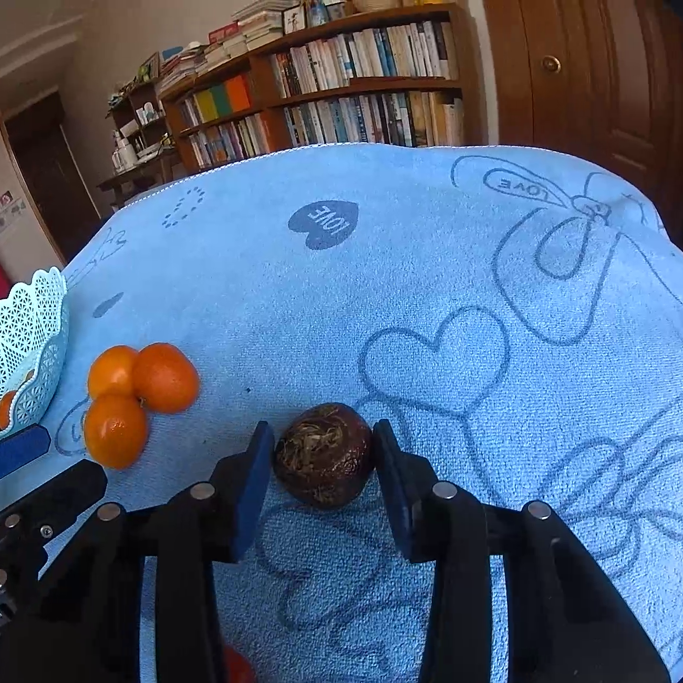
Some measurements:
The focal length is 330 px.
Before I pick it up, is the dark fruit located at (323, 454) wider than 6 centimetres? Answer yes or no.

no

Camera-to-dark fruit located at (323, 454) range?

10.6 centimetres

